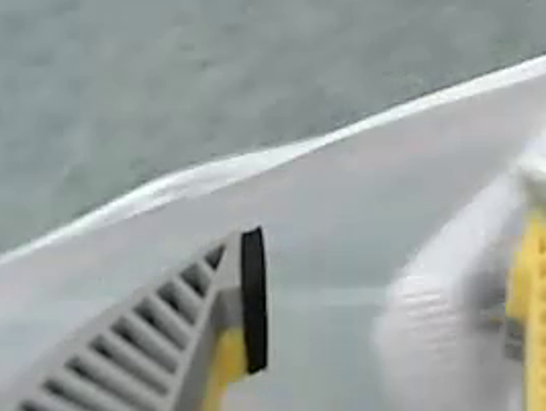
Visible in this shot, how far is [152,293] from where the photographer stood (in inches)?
4.32

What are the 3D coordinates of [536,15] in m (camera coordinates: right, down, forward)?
(0.115, -0.082, 0.397)

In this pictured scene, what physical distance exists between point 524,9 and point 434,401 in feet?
0.935

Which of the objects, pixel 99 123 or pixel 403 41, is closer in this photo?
pixel 99 123

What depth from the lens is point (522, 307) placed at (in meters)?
0.123

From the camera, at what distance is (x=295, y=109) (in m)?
0.350

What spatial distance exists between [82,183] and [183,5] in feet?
0.298

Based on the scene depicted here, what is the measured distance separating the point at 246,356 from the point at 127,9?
0.267 m

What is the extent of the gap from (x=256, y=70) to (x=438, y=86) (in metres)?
0.073

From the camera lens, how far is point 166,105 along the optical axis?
1.115 ft

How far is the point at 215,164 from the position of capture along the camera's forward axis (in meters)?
0.329

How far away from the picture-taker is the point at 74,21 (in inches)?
13.87

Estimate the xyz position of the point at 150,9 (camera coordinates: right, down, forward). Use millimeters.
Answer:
(-48, -77, 362)

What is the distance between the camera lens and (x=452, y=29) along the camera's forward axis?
0.384 m

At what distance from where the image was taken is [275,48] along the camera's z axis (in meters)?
0.363

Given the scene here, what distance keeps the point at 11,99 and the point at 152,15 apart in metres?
0.066

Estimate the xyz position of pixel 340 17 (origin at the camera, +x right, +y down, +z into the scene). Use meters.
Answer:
(0.028, -0.077, 0.377)

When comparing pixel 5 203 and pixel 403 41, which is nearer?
pixel 5 203

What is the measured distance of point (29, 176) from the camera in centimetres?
31.6

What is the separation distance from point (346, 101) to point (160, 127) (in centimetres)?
7.3
